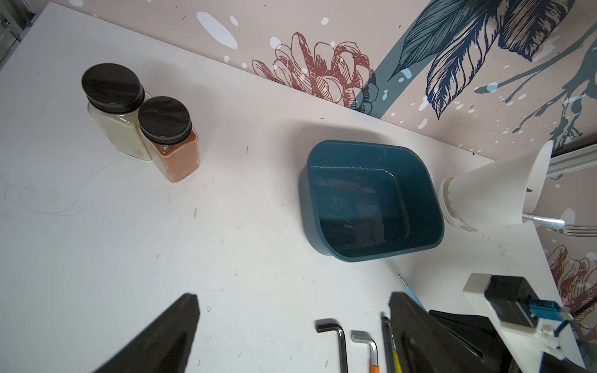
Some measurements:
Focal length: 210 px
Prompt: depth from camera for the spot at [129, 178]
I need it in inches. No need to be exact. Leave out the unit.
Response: 10

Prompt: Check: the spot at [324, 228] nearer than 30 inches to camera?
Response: Yes

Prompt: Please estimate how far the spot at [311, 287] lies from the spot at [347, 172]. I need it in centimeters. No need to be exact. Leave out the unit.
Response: 20

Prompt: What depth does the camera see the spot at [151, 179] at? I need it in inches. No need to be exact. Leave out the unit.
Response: 11

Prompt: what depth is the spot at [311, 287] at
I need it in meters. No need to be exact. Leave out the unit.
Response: 0.30

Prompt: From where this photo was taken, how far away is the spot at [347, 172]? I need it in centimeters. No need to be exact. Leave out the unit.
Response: 39

